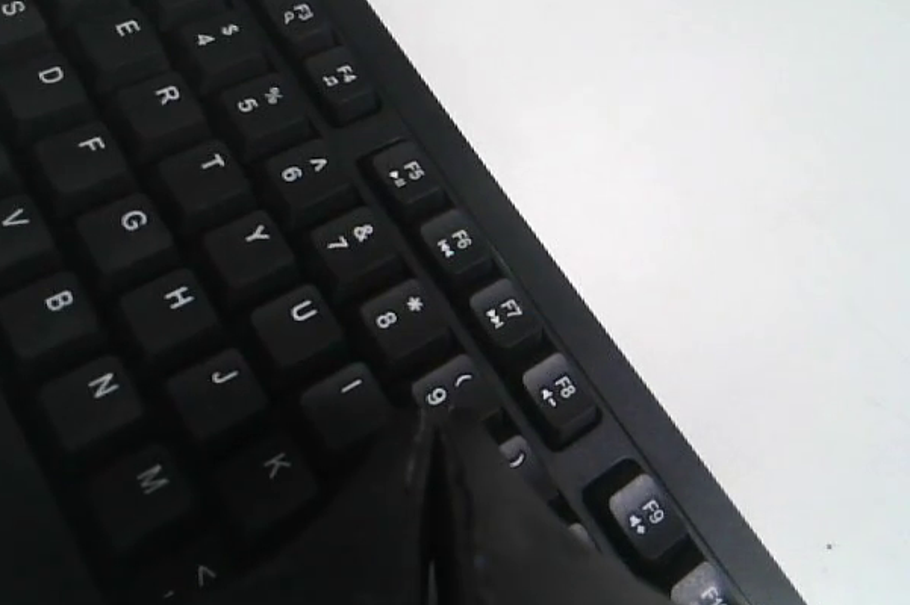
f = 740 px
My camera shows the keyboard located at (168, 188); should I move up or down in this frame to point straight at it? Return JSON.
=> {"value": "up"}
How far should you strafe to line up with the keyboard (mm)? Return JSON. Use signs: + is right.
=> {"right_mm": -53}
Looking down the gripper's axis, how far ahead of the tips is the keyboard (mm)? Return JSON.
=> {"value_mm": 49}
